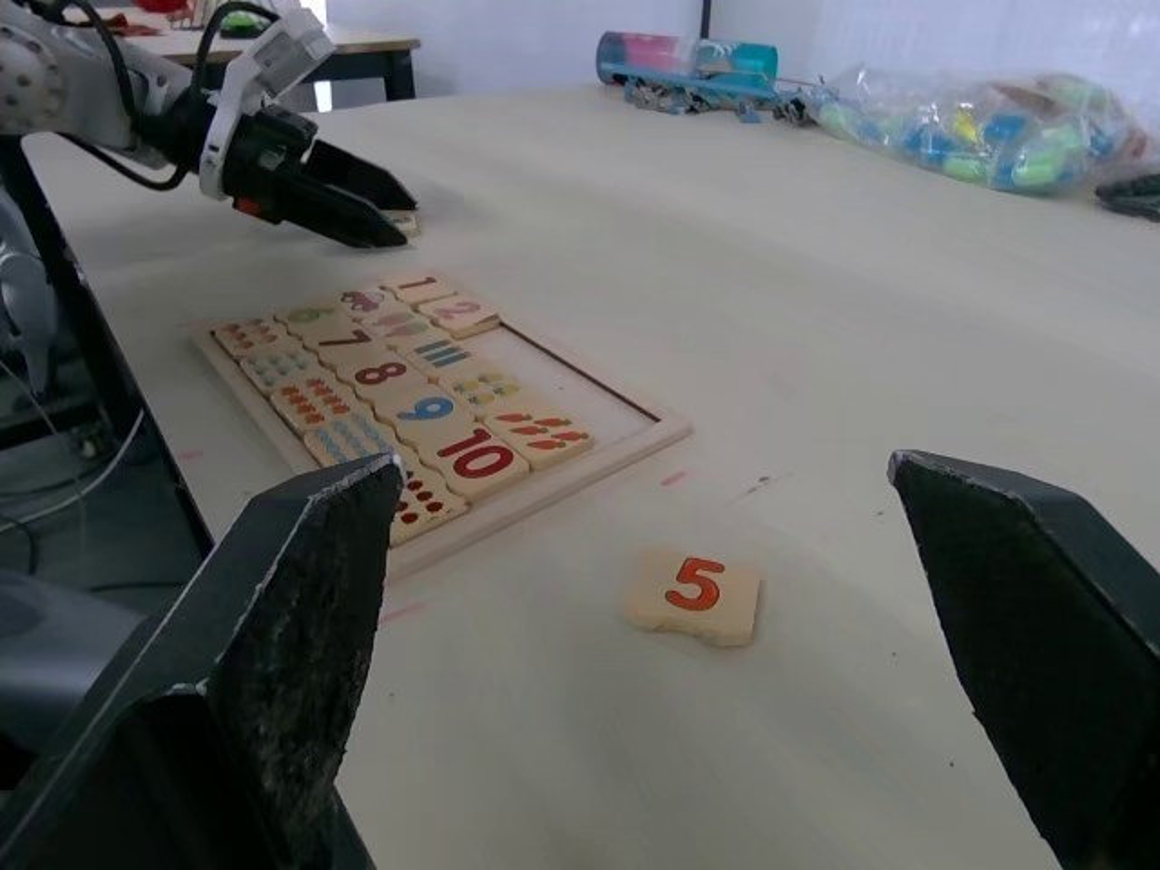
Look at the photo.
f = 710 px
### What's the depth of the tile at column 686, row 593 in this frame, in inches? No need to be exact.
8 inches.

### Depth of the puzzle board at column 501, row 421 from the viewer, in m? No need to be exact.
0.27 meters.

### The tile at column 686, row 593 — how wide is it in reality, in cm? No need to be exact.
3 centimeters.

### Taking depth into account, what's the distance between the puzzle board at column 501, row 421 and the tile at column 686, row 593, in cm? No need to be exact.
10 centimeters.

